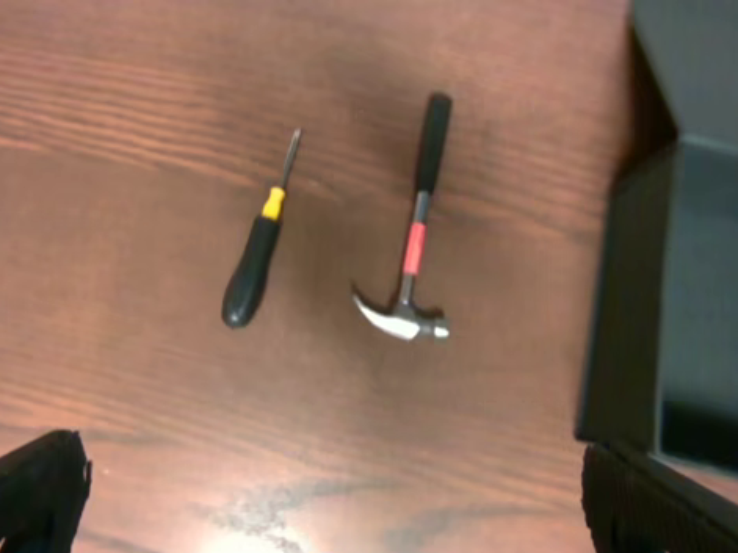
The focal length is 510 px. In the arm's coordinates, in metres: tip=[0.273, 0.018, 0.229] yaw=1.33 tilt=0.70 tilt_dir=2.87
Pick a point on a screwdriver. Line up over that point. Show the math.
Screwdriver: at (245, 290)
Spot straight below the gripper: (326, 422)
Offset right in the picture ≈ -0.053 m
Offset up in the picture ≈ 0.084 m
Picture right, in the arm's axes = (cos(yaw), sin(yaw)) = (cos(1.33), sin(1.33)) = (0.238, 0.971)
Picture up, in the arm's axes = (-sin(yaw), cos(yaw)) = (-0.971, 0.238)
Move = offset right · picture right + offset up · picture up = -0.053 · (0.238, 0.971) + 0.084 · (-0.971, 0.238) = (-0.094, -0.031) m
New position = tip + move = (0.273, 0.018) + (-0.094, -0.031) = (0.179, -0.013) m
Distance to move = √((-0.094)² + (-0.031)²) = 0.099 m
Lined up before moving (within 0.02 m)? 0.099 ≥ 0.02, so no
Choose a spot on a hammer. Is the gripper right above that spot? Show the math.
Hammer: at (408, 321)
Spot straight below the gripper: (326, 422)
Offset right in the picture ≈ 0.053 m
Offset up in the picture ≈ 0.065 m
Picture right, in the arm's axes = (cos(yaw), sin(yaw)) = (cos(1.33), sin(1.33)) = (0.238, 0.971)
Picture up, in the arm's axes = (-sin(yaw), cos(yaw)) = (-0.971, 0.238)
Move = offset right · picture right + offset up · picture up = 0.053 · (0.238, 0.971) + 0.065 · (-0.971, 0.238) = (-0.051, 0.067) m
New position = tip + move = (0.273, 0.018) + (-0.051, 0.067) = (0.222, 0.085) m
Distance to move = √((-0.051)² + 0.067²) = 0.084 m
Lined up (within 0.02 m)? 0.084 ≥ 0.02, so no
